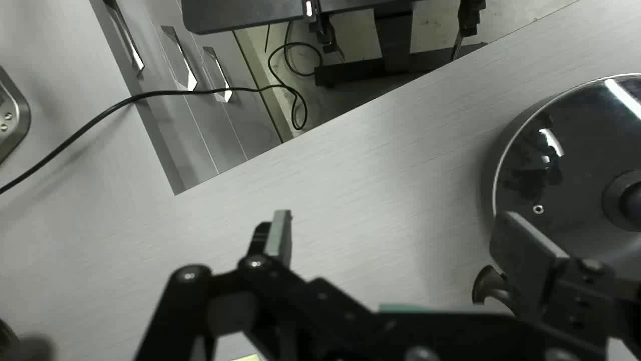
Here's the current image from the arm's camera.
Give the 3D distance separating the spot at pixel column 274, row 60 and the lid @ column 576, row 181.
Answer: around 1269mm
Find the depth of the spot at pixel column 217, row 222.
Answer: around 613mm
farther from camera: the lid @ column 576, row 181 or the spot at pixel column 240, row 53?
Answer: the spot at pixel column 240, row 53
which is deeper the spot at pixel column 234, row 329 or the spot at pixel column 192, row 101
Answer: the spot at pixel column 192, row 101
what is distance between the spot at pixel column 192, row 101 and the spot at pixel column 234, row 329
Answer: around 822mm
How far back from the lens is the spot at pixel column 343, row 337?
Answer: around 80mm
